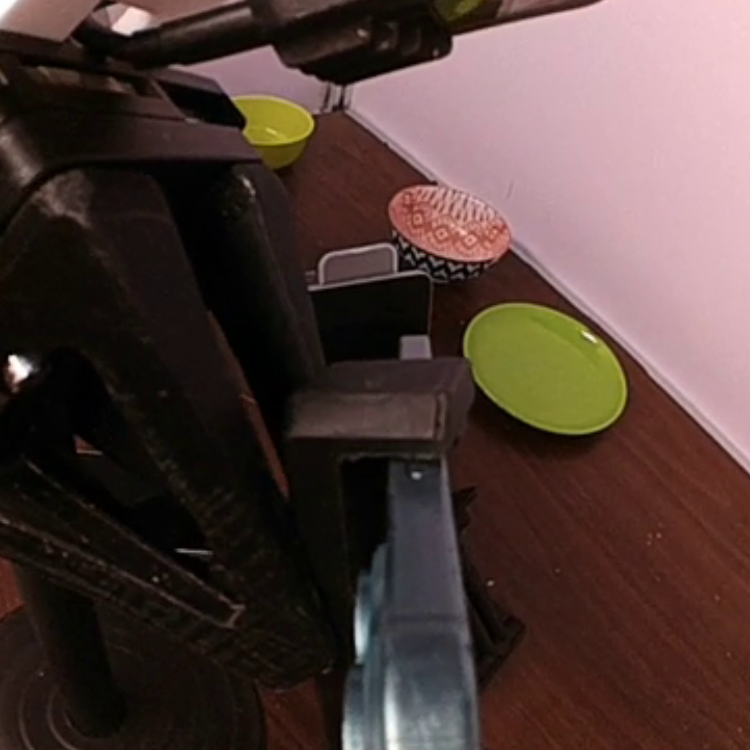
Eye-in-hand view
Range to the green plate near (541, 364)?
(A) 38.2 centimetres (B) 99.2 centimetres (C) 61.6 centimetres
C
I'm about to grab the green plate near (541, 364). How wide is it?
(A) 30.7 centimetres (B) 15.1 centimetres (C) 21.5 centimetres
B
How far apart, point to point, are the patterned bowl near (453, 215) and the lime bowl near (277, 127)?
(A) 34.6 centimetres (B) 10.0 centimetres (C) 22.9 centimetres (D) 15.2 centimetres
C
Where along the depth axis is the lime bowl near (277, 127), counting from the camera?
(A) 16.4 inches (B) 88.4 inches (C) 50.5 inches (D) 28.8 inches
D
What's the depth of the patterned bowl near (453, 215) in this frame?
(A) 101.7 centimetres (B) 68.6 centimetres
B
